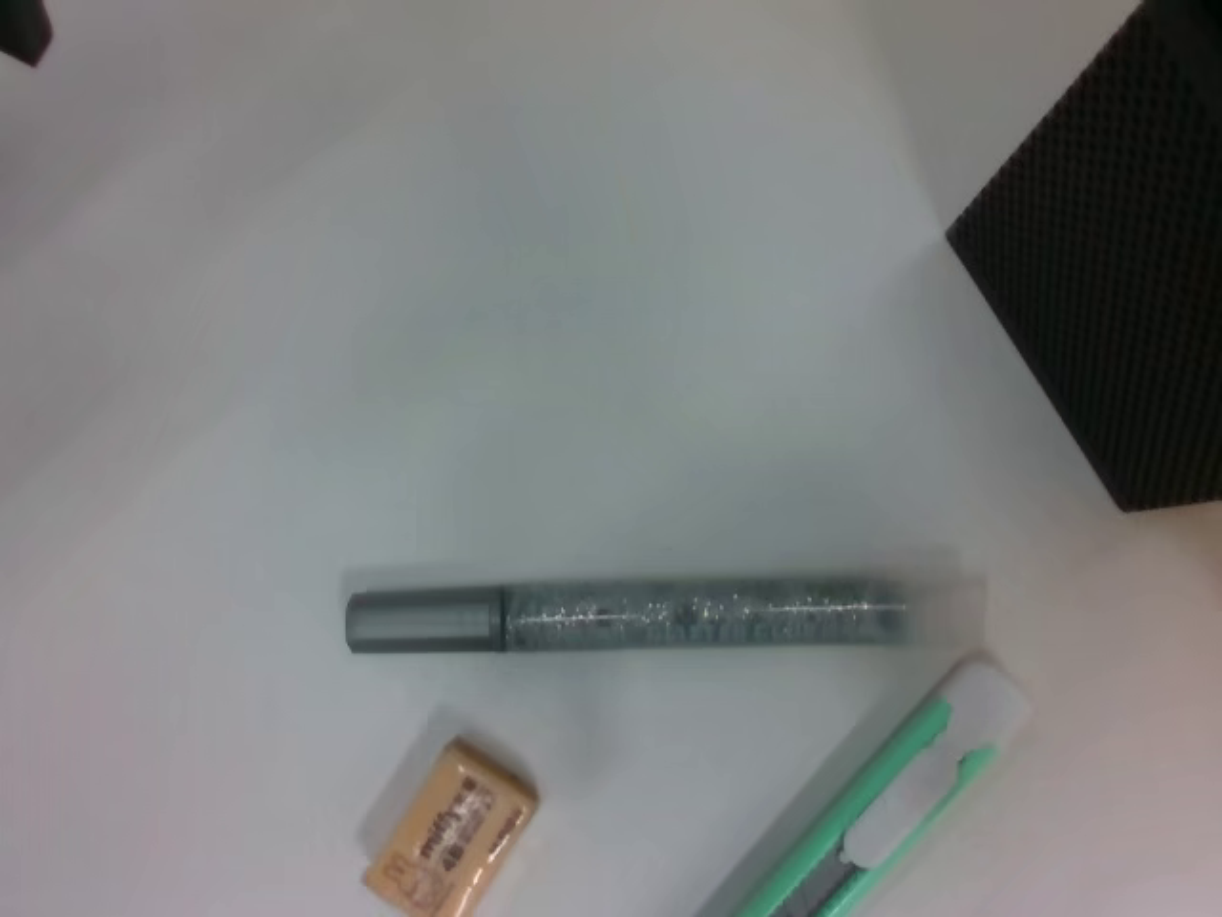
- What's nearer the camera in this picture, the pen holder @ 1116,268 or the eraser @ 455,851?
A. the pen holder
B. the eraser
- A.
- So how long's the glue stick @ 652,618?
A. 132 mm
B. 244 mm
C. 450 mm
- A.
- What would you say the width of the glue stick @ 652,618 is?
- 14 mm
